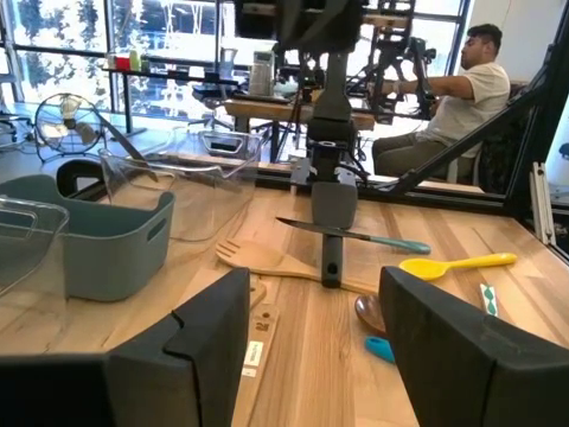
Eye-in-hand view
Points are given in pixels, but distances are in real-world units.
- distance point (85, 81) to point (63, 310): 4.629 m
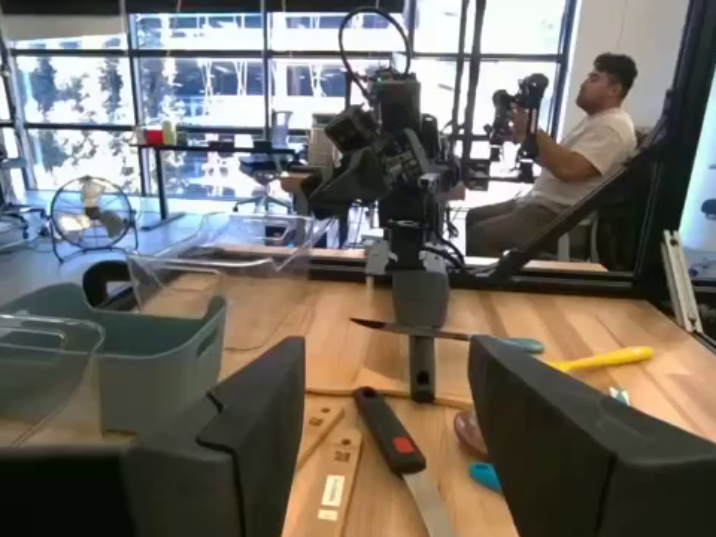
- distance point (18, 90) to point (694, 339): 5.334 m
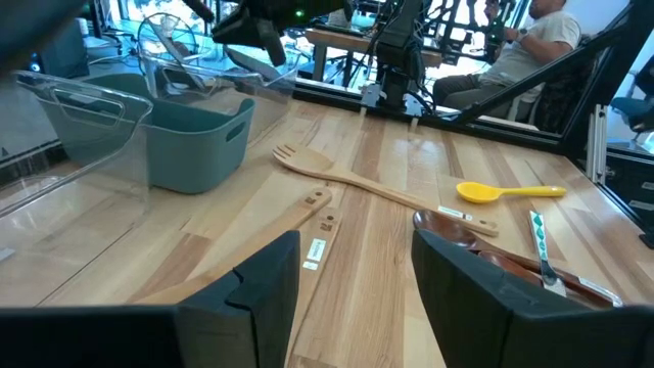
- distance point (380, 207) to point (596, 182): 0.437 m
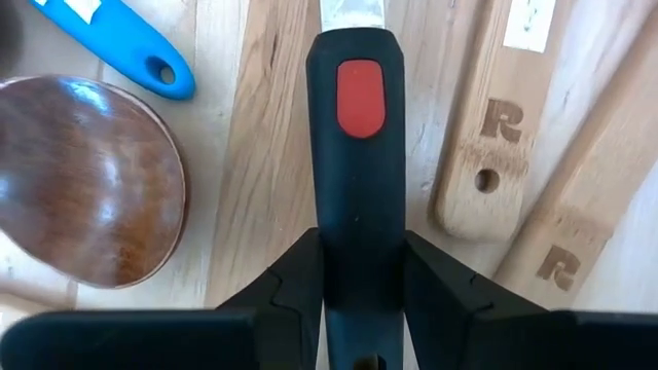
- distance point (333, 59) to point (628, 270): 0.121 m
